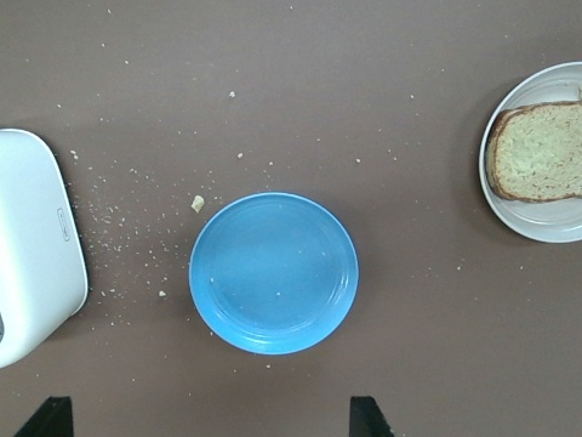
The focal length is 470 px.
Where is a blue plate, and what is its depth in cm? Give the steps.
Pixel: (272, 273)
Endpoints: (214, 332), (332, 215)
Span in pixels = √((332 − 214)² + (332 − 215)²) = 166 px
True span ≈ 19.8 cm
Distance = focal length × true span ÷ span in pixels = 470 × 19.8 ÷ 166 = 56.1 cm
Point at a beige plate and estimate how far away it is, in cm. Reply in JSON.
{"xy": [565, 216], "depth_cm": 54.0}
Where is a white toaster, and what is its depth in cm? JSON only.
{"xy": [7, 225], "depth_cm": 41.7}
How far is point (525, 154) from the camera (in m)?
0.514
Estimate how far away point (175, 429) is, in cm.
61.9
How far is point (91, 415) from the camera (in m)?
0.619
